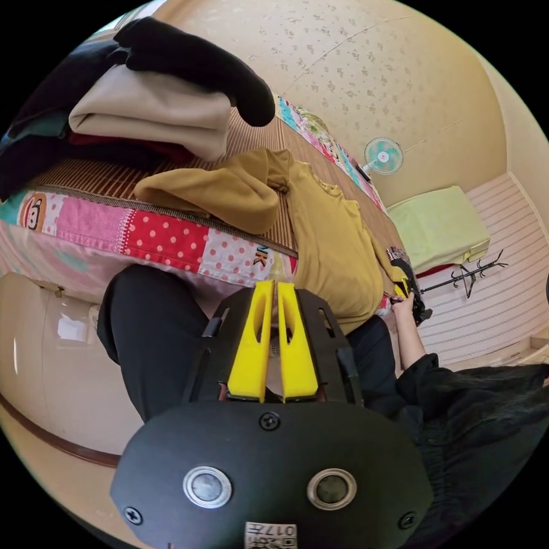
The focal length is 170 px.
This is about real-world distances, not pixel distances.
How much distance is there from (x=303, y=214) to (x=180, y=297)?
1.011ft

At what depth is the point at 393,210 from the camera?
2104mm

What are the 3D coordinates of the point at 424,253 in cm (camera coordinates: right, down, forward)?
(191.0, -30.1, 173.7)

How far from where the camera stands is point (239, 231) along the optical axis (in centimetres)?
28.0

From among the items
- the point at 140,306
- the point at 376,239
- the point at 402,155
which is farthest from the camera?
the point at 402,155

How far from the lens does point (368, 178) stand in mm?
1460

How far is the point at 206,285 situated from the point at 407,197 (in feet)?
9.395

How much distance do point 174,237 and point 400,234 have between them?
2.636 metres

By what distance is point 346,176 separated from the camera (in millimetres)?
982

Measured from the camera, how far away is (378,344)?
0.509 meters

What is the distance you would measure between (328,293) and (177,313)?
32.0 centimetres

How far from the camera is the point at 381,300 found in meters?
0.568

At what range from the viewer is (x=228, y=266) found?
0.276 m

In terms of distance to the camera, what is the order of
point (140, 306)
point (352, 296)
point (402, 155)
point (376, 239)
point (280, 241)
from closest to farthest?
1. point (140, 306)
2. point (280, 241)
3. point (352, 296)
4. point (376, 239)
5. point (402, 155)

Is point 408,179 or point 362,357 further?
point 408,179

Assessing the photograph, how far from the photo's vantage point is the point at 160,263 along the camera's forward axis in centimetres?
22.8

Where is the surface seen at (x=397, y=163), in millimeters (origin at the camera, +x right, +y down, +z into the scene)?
(1148, -1078, 1221)

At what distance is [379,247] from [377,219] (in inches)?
16.01

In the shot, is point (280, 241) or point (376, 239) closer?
point (280, 241)

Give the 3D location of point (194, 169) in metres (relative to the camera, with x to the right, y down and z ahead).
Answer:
(-0.092, -0.122, 0.170)

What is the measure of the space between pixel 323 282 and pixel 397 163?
1.729 metres

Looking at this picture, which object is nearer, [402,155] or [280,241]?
[280,241]

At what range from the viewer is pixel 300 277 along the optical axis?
1.113ft
